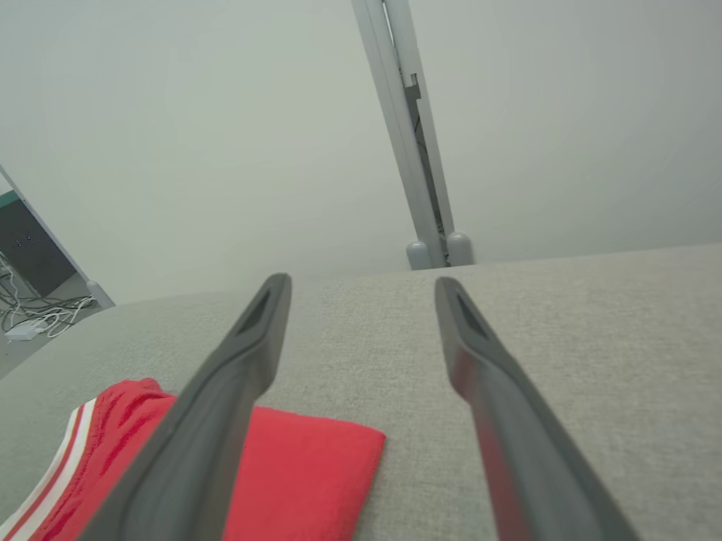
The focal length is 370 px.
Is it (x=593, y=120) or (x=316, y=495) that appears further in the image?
(x=593, y=120)

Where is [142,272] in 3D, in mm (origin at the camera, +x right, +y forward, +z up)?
(-575, 970, -4)

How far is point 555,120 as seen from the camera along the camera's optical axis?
48.9 centimetres

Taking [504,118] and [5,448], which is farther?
[504,118]

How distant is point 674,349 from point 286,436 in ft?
0.72

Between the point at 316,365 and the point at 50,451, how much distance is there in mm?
227

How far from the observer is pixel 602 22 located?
0.41 metres

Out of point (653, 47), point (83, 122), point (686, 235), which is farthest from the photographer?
point (83, 122)

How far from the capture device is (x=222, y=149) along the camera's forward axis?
2.188 feet

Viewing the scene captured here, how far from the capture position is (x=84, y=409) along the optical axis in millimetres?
257

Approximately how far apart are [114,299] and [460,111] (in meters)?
1.09

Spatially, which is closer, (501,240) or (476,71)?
(476,71)

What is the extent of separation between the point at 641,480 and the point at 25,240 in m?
2.32

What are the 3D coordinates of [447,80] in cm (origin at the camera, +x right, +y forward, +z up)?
(11.9, 50.7, 26.5)

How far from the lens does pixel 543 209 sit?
1.841 feet

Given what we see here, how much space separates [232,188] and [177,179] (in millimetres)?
129

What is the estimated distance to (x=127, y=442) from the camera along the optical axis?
23.0 cm

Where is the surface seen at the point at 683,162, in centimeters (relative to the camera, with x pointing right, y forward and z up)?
(42.4, 46.3, 14.2)

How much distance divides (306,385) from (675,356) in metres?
0.22

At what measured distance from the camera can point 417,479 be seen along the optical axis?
0.18 meters

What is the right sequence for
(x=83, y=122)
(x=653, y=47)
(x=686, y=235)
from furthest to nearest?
(x=83, y=122)
(x=686, y=235)
(x=653, y=47)

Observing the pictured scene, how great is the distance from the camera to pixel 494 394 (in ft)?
0.24

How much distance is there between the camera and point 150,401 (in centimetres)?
25.4
